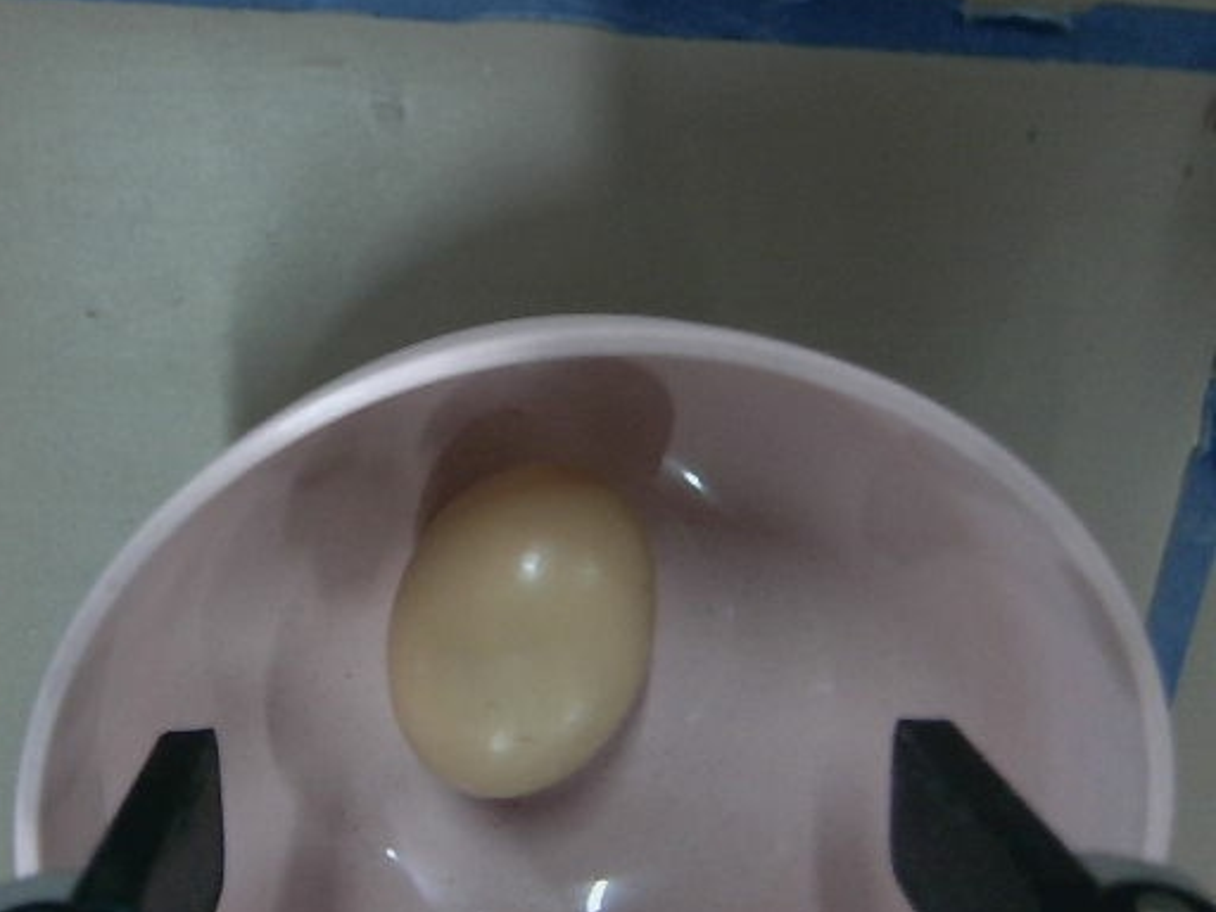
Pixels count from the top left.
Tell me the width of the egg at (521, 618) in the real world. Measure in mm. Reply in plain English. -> The estimated width of the egg at (521, 618) is 43 mm.
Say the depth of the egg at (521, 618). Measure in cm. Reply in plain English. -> From the viewpoint of this photo, the egg at (521, 618) is 17.5 cm away.
